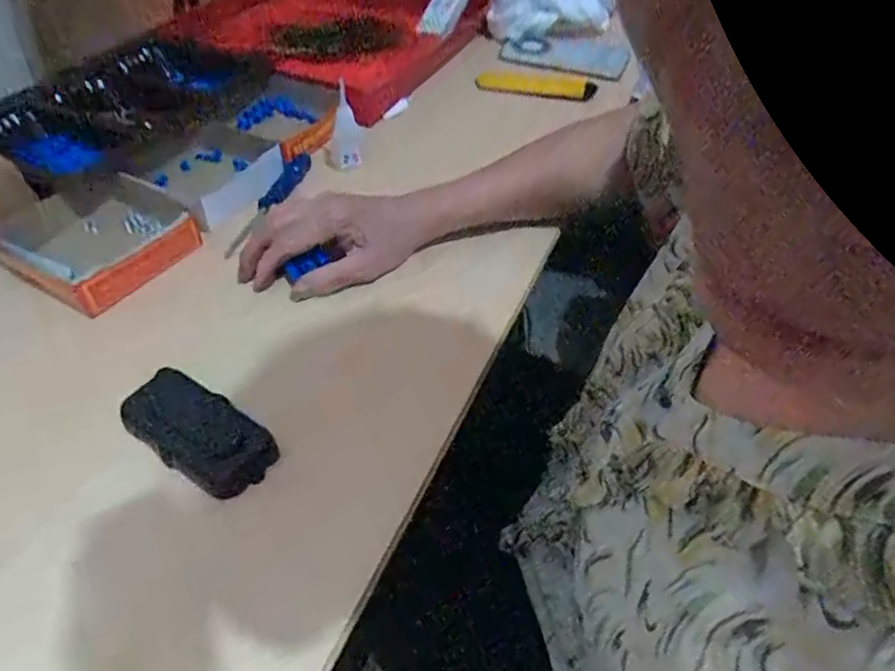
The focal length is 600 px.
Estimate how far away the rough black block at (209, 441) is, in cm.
40.0
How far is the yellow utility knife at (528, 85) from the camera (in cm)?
86.4
